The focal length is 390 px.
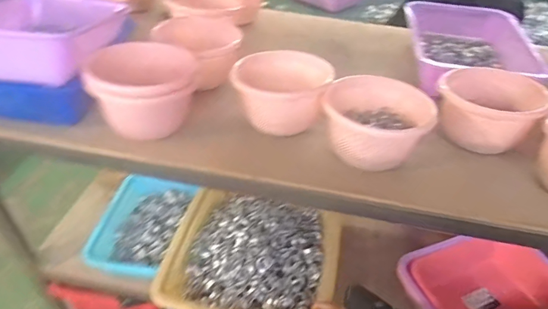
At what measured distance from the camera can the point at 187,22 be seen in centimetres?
69.9

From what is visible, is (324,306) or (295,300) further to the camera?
(295,300)

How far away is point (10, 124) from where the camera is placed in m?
0.575

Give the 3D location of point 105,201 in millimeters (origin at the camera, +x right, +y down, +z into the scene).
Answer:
(-424, 119, 994)

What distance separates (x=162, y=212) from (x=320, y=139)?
1.629 ft

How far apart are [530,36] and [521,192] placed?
1521 mm

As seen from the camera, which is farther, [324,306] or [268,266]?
[268,266]

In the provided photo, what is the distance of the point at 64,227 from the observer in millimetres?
925

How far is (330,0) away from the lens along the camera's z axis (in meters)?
1.763

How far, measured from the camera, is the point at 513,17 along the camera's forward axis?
0.869m

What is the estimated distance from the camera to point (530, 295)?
812 millimetres

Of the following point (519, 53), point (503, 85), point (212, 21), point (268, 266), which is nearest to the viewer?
point (503, 85)

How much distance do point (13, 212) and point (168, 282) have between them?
1.464m

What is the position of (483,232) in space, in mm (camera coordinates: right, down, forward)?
(271, 101, 511)

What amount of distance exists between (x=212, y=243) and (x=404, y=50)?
559 mm

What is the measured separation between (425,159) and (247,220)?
1.348ft

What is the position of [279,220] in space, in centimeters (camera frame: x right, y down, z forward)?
(1.2, 14.3, 85.7)

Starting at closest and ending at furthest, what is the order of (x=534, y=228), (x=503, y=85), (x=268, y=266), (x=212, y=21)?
(x=534, y=228) → (x=503, y=85) → (x=212, y=21) → (x=268, y=266)

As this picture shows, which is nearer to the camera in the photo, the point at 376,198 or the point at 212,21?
the point at 376,198

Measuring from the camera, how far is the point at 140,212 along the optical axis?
36.04 inches

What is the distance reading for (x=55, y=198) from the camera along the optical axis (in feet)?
5.920

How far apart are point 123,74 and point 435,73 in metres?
0.513

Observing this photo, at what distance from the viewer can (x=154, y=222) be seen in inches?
35.58
